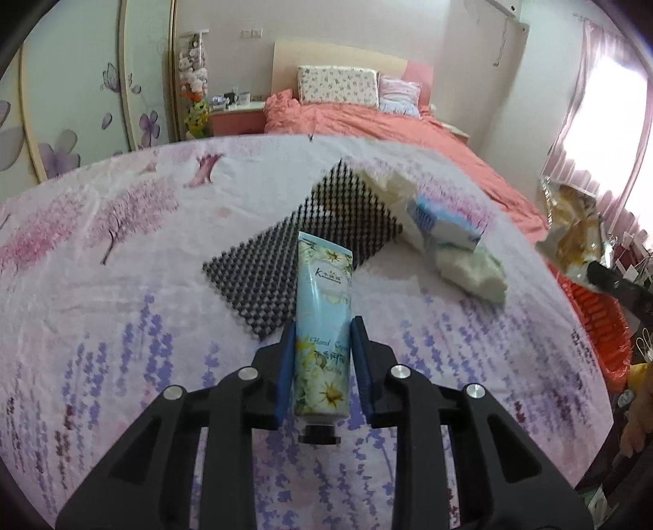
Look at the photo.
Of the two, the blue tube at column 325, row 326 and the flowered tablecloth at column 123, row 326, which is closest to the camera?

The blue tube.

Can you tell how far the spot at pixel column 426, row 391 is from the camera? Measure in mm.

64mm.

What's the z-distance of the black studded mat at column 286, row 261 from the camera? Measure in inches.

7.4in.

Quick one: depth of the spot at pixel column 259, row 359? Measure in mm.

83mm.

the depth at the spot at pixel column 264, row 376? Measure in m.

0.075m.

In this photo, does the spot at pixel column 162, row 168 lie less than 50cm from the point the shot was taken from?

Yes.

